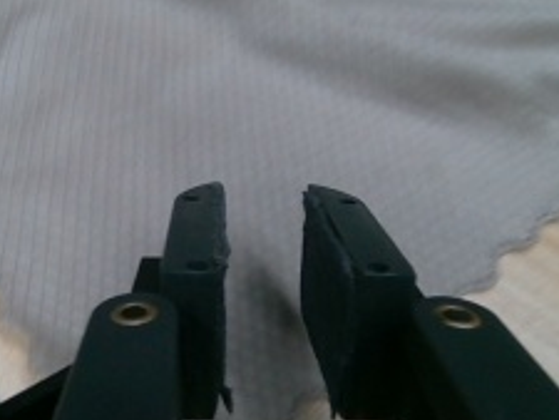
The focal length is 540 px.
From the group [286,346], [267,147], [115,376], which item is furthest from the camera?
[267,147]

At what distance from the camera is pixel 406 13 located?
162 millimetres

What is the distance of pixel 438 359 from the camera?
0.211 ft

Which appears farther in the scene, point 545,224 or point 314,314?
point 545,224

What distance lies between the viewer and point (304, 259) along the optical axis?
98mm

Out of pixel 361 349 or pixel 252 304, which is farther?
pixel 252 304

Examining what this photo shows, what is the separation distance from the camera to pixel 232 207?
12.6 cm

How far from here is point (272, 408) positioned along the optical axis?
109 mm

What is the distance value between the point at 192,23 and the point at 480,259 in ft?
0.32

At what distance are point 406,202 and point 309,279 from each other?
0.05 metres

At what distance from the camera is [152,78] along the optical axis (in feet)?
0.46

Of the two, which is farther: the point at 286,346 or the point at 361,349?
the point at 286,346

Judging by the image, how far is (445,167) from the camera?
139 millimetres

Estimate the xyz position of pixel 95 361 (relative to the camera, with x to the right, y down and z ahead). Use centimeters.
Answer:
(-2.1, 1.7, 5.9)

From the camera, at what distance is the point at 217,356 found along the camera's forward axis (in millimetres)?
76

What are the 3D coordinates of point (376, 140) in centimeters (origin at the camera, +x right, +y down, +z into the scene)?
(2.4, -1.8, 14.0)

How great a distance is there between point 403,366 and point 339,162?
0.07m

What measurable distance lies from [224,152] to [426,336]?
3.02 inches

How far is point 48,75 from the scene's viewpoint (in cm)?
13.7

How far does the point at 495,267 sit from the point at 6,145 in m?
0.12

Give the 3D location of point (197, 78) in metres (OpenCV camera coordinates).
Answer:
(-0.022, -0.035, 0.141)

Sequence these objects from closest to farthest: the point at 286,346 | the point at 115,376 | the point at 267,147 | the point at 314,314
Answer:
1. the point at 115,376
2. the point at 314,314
3. the point at 286,346
4. the point at 267,147

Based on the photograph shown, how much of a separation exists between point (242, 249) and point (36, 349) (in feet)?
0.16
